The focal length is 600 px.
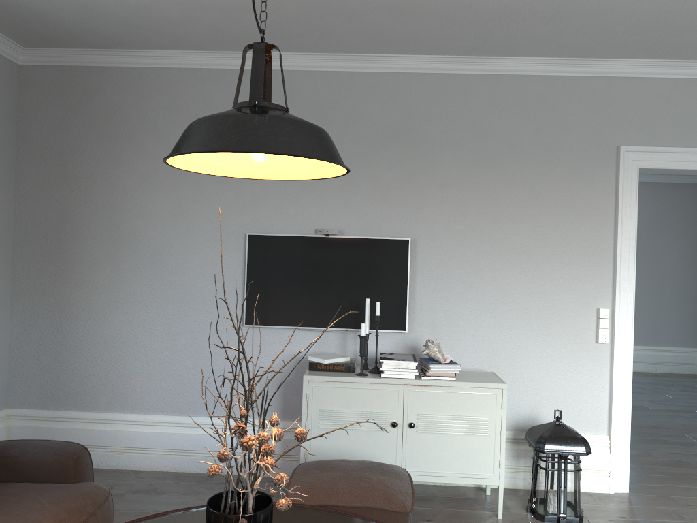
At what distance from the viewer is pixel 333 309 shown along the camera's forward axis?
3.90 metres

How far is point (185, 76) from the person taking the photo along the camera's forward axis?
3.99 metres

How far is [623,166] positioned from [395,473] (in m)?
2.42

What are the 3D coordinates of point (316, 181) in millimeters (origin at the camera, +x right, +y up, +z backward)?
(-207, 498, -3949)

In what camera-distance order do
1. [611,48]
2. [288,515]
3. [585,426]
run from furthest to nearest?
1. [585,426]
2. [611,48]
3. [288,515]

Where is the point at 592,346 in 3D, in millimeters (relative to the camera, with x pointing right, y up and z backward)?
(1564, -572, -3868)

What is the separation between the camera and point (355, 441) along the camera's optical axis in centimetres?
341

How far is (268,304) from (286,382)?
53 cm

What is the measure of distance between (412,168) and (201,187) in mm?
1392

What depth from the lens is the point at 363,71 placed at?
3.93 metres

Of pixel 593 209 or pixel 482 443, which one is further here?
pixel 593 209

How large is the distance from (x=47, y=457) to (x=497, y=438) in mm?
2271

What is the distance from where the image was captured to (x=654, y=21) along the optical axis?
10.5 feet

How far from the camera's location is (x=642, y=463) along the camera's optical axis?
14.5ft

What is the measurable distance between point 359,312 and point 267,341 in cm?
64

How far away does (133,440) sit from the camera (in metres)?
3.95

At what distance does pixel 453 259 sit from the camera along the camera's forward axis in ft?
12.8

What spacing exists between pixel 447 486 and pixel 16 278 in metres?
3.14

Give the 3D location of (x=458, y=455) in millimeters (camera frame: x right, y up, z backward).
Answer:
(617, -1108, -3385)

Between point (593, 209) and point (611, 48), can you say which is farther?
point (593, 209)

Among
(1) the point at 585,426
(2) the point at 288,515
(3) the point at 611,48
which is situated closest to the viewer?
(2) the point at 288,515

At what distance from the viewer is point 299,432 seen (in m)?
1.54
